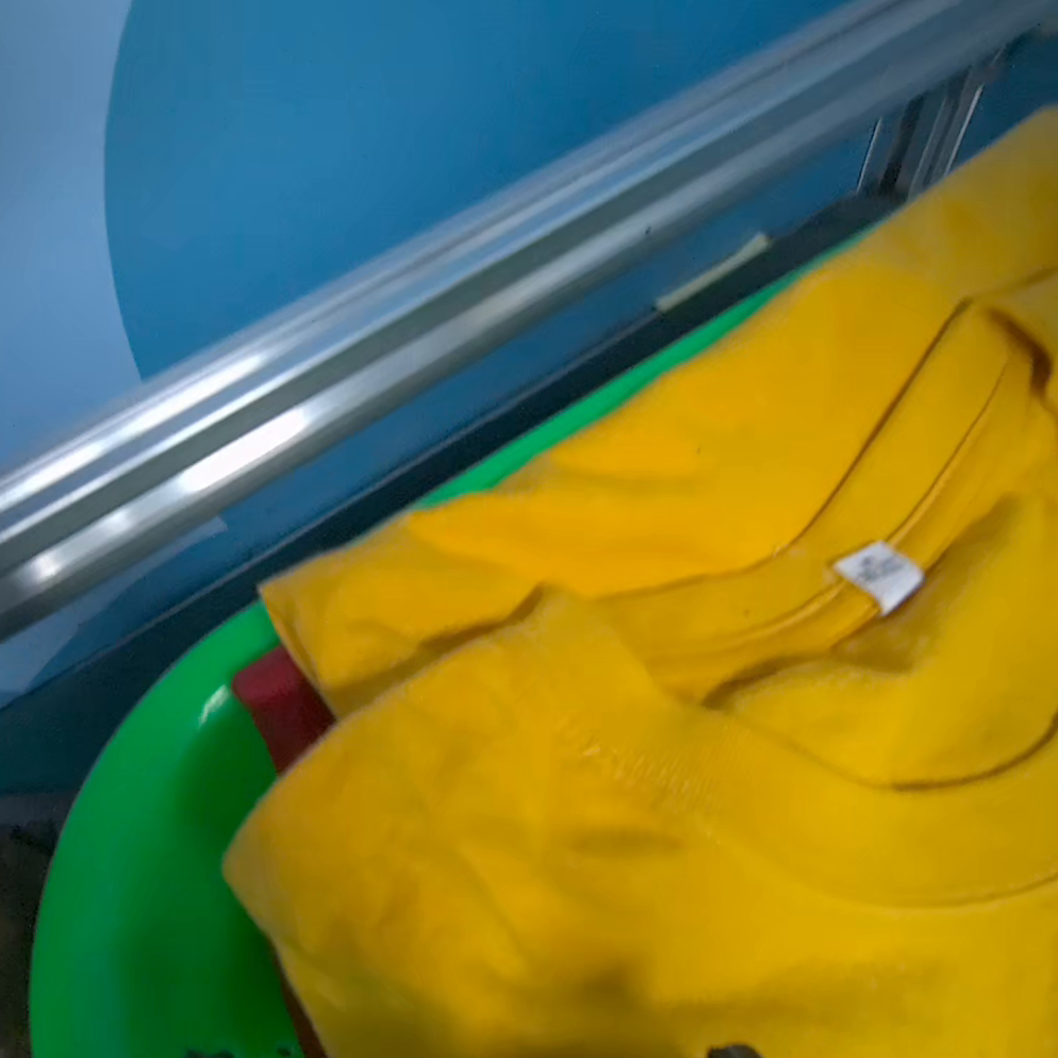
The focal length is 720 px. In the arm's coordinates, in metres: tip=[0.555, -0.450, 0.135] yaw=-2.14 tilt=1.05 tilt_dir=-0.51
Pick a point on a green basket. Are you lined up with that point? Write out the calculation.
Green basket: pixel (152, 980)
Where the gripper would land if lowered vertically: (482, 1051)
Gap right in the image ≈ -0.064 m
Gap up in the image ≈ 0.013 m
Image right, in the arm's axes = (cos(yaw), sin(yaw)) = (cos(-2.14), sin(-2.14)) = (-0.539, -0.842)
Image up, in the arm's axes = (-sin(yaw), cos(yaw)) = (0.842, -0.539)
Move = gap right * image right + gap up * image up = -0.064 * (-0.539, -0.842) + 0.013 * (0.842, -0.539) = (0.045, 0.047) m
Goal = tip + move = (0.555, -0.450) + (0.045, 0.047) = (0.600, -0.403) m
Distance to move = sqrt(0.045^2 + 0.047^2) = 0.065 m
Lined up (within 0.02 m)? 0.065 >= 0.02, so no
